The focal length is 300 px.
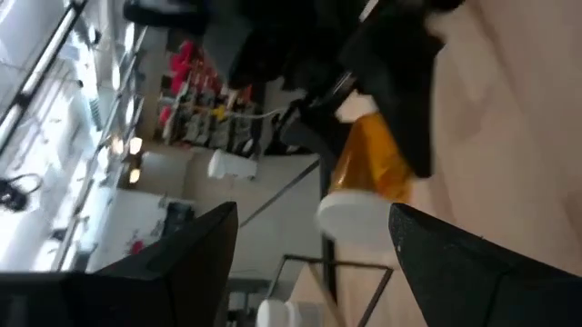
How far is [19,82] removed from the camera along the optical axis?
2373mm

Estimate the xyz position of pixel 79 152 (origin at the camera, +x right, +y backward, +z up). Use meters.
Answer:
(-3.363, -4.594, 0.221)

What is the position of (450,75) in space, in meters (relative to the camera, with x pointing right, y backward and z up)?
(0.231, -0.428, 0.133)

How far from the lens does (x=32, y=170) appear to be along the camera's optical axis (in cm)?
375.1

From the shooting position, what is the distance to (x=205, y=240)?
0.074m

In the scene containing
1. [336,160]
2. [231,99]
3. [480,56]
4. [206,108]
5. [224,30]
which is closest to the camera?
[224,30]

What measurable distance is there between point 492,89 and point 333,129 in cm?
27.9

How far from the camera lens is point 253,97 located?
4095 millimetres

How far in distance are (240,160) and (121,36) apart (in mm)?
3036

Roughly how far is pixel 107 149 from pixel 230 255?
5545 millimetres

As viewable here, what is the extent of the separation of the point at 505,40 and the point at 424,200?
0.747 feet

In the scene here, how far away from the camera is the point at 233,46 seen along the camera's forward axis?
0.516ft

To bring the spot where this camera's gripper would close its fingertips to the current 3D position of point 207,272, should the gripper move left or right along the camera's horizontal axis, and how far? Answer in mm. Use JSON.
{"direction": "left", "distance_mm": 32}

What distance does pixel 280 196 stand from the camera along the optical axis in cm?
315.2

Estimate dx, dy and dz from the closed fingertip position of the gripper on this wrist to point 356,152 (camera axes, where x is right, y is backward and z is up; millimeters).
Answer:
(24, -50, 27)

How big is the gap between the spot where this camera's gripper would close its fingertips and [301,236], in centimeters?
246.2

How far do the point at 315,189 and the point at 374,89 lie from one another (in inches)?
92.05

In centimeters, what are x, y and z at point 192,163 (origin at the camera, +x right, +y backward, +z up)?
(-172.0, -503.1, 3.7)

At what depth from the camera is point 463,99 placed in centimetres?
40.0

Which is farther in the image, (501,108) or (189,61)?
(189,61)

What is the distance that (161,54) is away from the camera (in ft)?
16.283

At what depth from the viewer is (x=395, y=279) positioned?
437mm

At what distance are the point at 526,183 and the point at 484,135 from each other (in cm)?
7.9

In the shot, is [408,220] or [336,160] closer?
[408,220]

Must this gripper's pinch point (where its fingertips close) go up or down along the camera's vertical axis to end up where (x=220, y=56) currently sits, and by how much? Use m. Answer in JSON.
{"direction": "up", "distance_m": 0.081}

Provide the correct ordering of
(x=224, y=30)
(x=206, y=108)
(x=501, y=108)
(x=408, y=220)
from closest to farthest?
(x=408, y=220) → (x=224, y=30) → (x=501, y=108) → (x=206, y=108)

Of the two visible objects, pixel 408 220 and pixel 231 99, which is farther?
pixel 231 99
